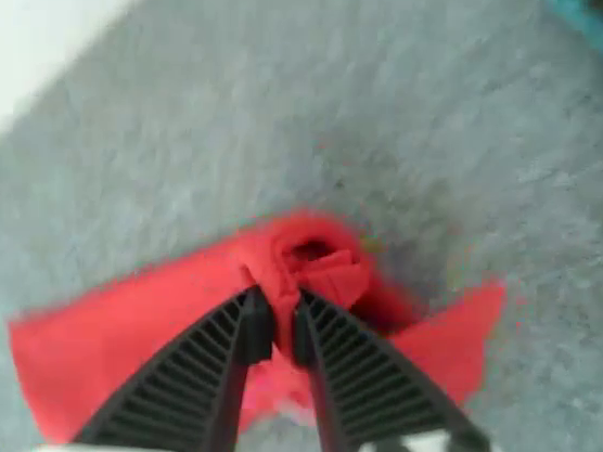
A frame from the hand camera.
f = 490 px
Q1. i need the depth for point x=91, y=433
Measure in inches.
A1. 3.2 in

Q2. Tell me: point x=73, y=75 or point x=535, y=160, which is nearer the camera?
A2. point x=535, y=160

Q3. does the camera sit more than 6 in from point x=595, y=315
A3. yes

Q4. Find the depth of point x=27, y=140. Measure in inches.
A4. 14.6 in

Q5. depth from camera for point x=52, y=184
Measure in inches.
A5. 14.0 in

